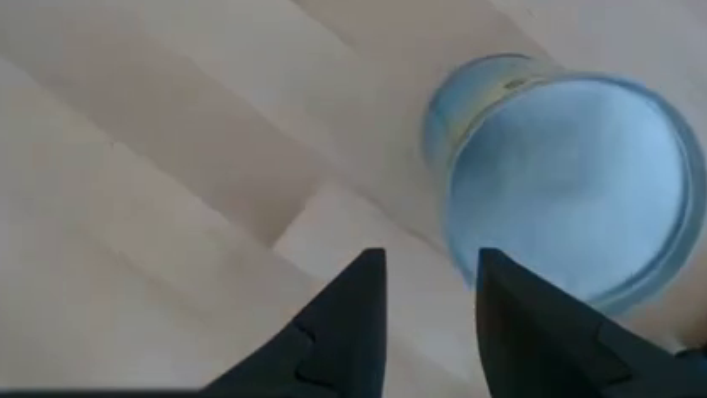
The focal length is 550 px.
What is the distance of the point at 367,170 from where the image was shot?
0.234 metres

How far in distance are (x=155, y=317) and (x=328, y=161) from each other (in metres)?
0.114

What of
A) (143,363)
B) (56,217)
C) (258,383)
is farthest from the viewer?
(143,363)

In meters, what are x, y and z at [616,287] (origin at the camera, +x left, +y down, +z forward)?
(-0.082, 0.028, 0.168)

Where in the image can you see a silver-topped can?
(567, 185)

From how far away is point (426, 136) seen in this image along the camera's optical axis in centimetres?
22.4

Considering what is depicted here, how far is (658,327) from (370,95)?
0.170 metres

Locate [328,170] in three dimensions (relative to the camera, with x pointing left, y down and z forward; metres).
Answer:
(0.010, -0.013, 0.236)

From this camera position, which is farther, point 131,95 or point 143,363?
point 143,363

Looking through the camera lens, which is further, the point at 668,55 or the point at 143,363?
the point at 143,363

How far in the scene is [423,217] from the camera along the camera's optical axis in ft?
0.786

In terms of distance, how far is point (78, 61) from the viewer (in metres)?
0.230

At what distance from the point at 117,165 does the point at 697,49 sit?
0.245 meters

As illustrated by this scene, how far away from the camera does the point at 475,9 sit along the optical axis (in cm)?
20.9

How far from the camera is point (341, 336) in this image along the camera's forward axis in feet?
0.220

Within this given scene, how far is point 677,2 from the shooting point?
7.90 inches

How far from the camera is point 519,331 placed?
0.085 metres
